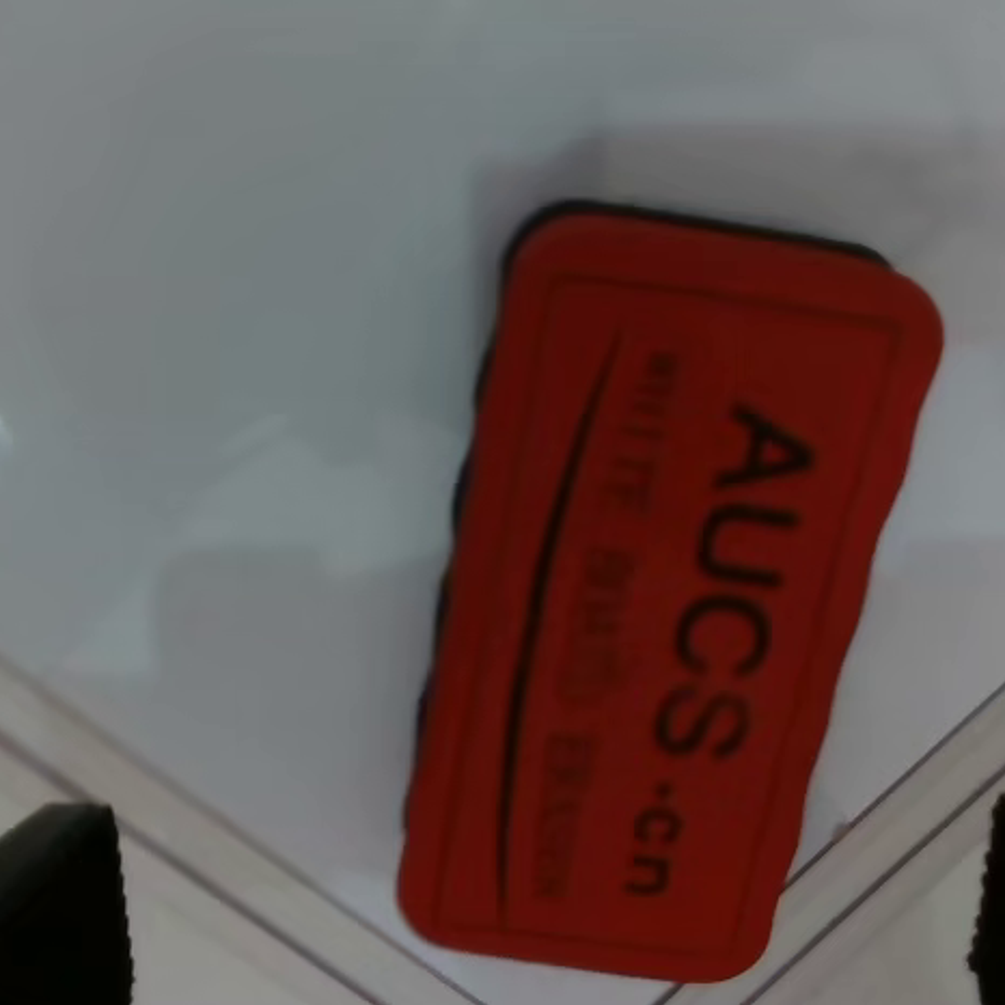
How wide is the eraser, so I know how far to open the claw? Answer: 5.5 cm
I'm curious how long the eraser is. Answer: 11.0 cm
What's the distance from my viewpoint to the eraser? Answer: 17.6 cm
